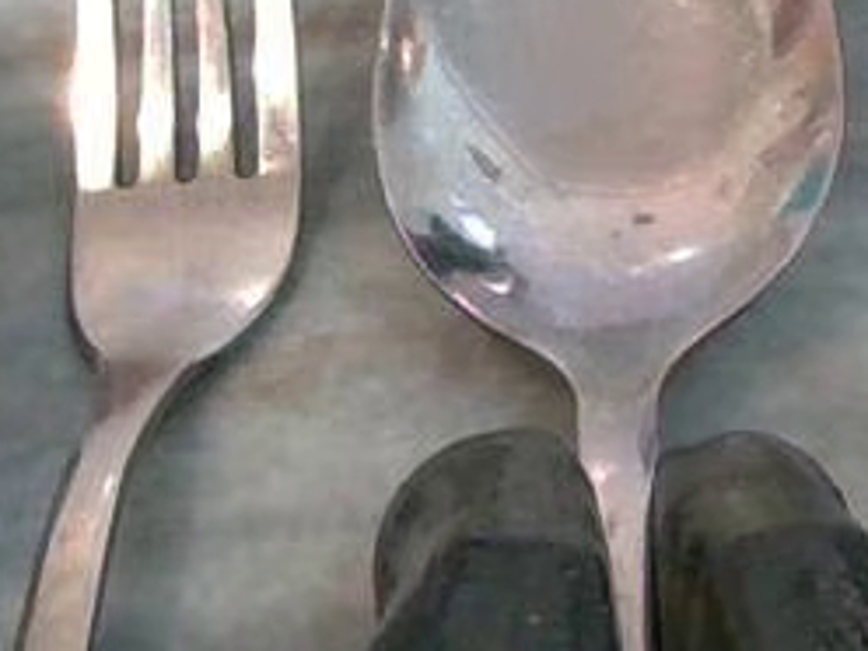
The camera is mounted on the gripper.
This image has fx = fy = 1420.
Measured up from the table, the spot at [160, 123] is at zero centimetres.
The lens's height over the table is nine centimetres.
